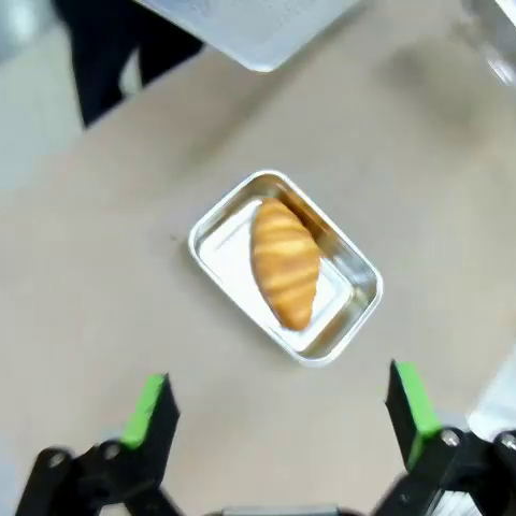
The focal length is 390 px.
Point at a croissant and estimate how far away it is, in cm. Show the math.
Position in the image: (286, 253)
Edge pixels: (285, 206), (285, 327)
Apparent size = 327 - 206 = 121 px
Actual size ≈ 12.6 cm
Depth = focal length * actual size / apparent size = 390 * 12.6 / 121 = 40.6 cm
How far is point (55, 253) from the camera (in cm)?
37.5
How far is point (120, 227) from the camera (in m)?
0.397
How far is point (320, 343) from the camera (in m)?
0.417
